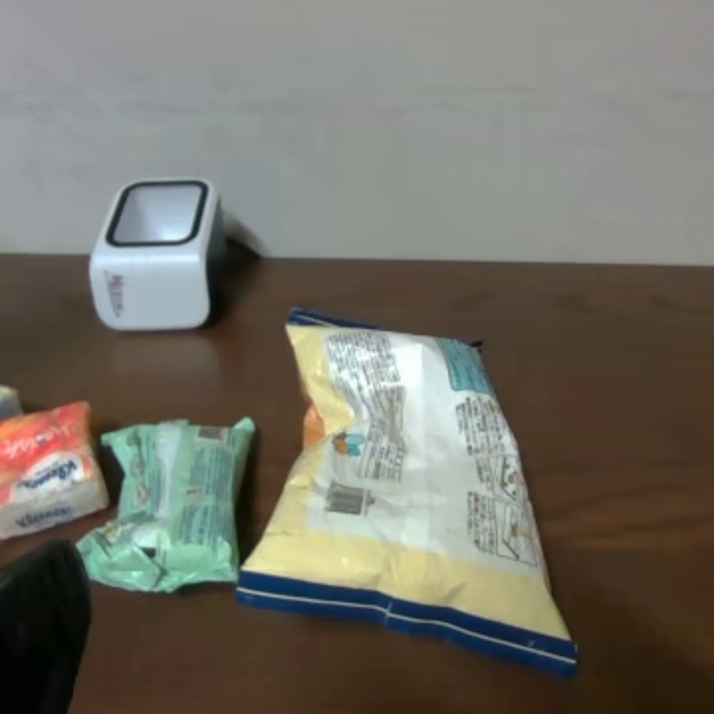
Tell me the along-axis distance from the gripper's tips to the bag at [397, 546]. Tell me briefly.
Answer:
Close to 12.0 cm.
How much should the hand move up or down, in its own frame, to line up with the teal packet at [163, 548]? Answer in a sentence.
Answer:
Shift 11.9 cm down.
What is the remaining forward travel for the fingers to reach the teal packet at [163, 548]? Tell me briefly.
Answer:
14.4 cm along the approach axis.
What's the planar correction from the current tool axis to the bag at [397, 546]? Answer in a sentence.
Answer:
You'd move 0.3 cm left and 9.6 cm down.
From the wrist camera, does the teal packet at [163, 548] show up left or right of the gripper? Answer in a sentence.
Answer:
I'm going with left.
